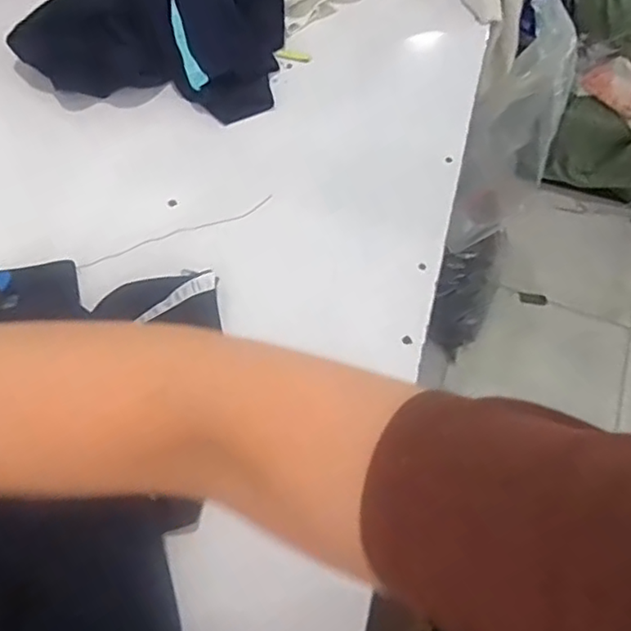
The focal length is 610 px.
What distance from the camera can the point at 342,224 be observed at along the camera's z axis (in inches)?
28.78

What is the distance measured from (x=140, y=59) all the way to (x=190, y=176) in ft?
0.628

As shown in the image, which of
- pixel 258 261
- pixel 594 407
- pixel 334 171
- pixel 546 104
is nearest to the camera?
pixel 258 261

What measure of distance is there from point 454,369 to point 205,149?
88.7 cm

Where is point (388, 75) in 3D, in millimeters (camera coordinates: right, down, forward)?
(94, -318, 813)

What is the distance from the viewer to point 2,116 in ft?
2.568

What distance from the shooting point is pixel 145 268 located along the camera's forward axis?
27.23 inches

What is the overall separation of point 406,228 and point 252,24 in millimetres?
370

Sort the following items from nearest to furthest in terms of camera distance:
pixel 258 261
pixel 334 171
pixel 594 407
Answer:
1. pixel 258 261
2. pixel 334 171
3. pixel 594 407

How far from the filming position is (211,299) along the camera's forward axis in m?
0.654

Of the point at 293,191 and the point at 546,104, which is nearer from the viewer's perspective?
the point at 293,191

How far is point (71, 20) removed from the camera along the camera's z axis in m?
0.802

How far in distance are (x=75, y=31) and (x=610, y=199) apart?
1416 mm

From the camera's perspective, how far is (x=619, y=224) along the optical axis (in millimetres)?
1578

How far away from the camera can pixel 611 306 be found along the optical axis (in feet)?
5.048

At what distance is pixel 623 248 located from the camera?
1.553 m

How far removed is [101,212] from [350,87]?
36.5 centimetres

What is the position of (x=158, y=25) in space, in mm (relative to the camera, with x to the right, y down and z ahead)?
(-211, -386, 798)

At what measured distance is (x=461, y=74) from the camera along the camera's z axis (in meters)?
0.814

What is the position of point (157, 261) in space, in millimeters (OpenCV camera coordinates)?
(-185, -63, 695)

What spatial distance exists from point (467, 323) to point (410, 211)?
0.712 metres

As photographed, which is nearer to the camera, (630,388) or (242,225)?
(242,225)

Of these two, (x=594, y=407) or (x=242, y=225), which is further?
(x=594, y=407)
